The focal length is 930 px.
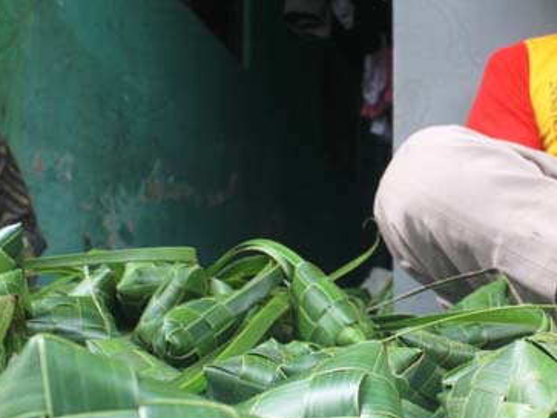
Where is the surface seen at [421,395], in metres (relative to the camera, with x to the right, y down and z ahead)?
(0.12, 0.15, 0.76)

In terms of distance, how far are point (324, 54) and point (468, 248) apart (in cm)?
448

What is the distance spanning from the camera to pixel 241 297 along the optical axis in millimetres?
907

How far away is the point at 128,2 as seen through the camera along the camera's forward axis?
3.15m

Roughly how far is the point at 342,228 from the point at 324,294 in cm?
490

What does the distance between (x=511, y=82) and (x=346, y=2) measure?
5.48ft

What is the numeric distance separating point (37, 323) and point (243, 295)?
19 centimetres

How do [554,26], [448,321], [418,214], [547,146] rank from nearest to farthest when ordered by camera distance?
[448,321]
[418,214]
[547,146]
[554,26]

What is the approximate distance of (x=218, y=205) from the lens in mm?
3904

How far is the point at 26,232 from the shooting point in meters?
2.44

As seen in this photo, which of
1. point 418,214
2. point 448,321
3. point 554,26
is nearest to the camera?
point 448,321

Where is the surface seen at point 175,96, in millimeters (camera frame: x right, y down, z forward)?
(-382, -423, 3527)

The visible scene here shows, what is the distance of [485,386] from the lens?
0.57 meters

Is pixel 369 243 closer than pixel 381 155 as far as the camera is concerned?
No

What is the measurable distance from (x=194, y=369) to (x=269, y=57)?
404cm

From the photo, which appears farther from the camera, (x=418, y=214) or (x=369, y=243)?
(x=369, y=243)

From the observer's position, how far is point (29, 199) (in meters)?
2.52

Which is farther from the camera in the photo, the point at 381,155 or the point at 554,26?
the point at 381,155

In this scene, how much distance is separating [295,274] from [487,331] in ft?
0.65

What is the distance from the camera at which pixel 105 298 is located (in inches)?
39.6

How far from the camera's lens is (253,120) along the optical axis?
4.42 m

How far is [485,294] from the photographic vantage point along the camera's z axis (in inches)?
40.1

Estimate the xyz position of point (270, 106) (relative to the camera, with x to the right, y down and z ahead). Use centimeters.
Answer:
(-4, -51, 464)
